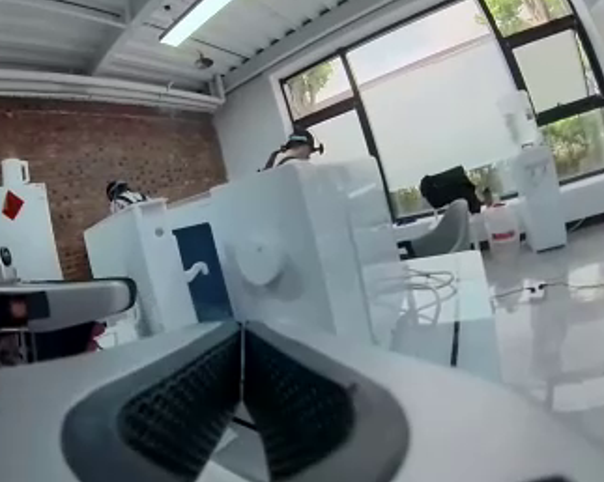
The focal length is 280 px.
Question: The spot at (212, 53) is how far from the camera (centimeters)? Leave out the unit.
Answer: 260.5

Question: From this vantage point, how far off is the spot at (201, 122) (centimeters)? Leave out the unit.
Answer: 342.9

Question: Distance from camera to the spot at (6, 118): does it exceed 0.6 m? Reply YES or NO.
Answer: YES

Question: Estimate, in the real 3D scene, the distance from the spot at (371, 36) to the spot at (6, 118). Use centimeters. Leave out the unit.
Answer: 380.7

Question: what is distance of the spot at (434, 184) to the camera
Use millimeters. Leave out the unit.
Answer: 2572

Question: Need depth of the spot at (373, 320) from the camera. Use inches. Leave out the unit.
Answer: 11.9

